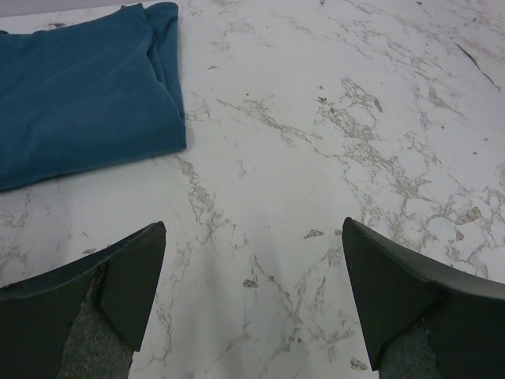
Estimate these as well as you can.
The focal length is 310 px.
[request] Should the TCP slide left or right to align with the cloth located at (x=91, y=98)?
A. left
B. right
[reply] A
[request] How far off is the cloth from whoever took this picture?
A. 28.0 centimetres
B. 63.4 centimetres
C. 95.4 centimetres
D. 42.1 centimetres
[reply] A
